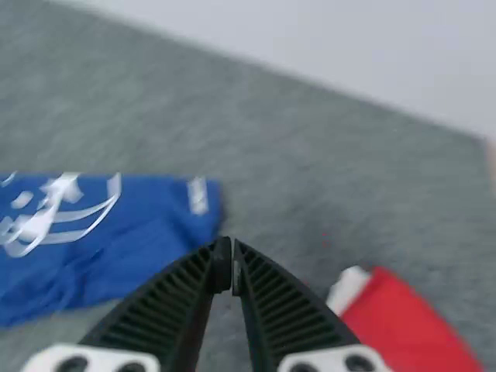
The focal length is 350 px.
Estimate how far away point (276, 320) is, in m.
0.091
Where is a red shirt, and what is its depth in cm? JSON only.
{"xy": [403, 325], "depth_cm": 31.8}
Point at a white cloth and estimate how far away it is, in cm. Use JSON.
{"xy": [349, 287], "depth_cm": 34.5}
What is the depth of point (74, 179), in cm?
35.4
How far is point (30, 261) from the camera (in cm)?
31.9
